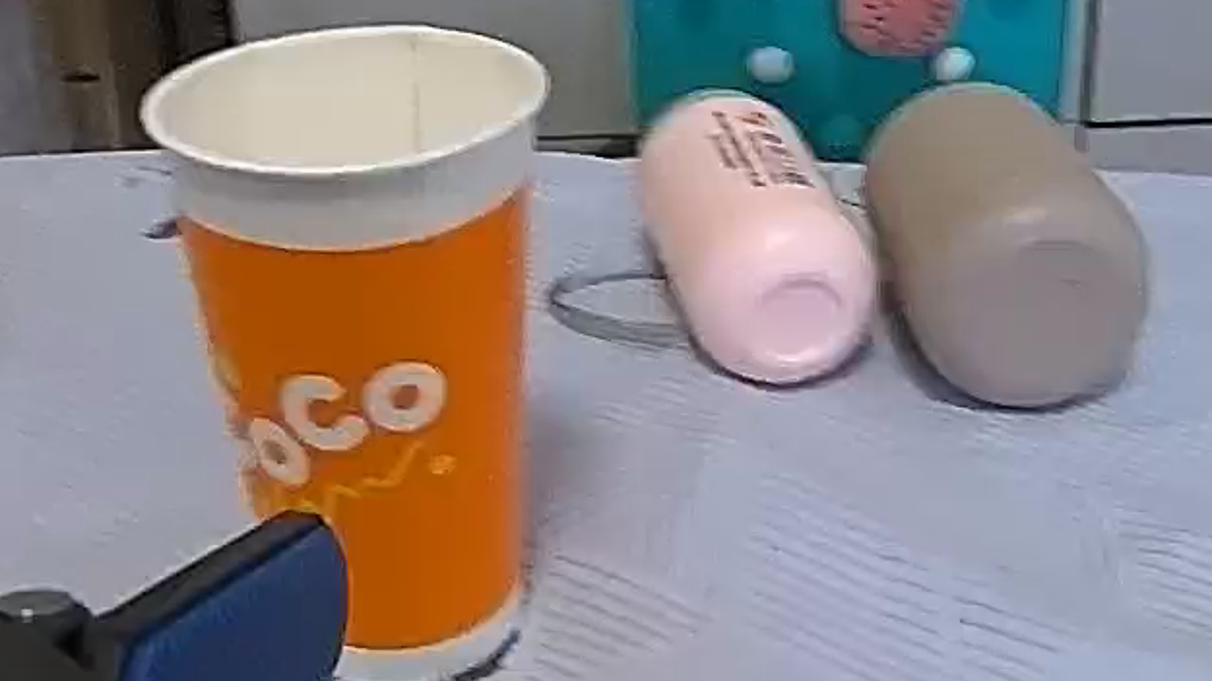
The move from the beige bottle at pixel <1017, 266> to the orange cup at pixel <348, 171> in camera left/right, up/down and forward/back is 14cm left, 2cm up and 16cm back.
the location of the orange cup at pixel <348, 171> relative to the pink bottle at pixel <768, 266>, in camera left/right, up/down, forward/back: 7cm left, 2cm up and 18cm back
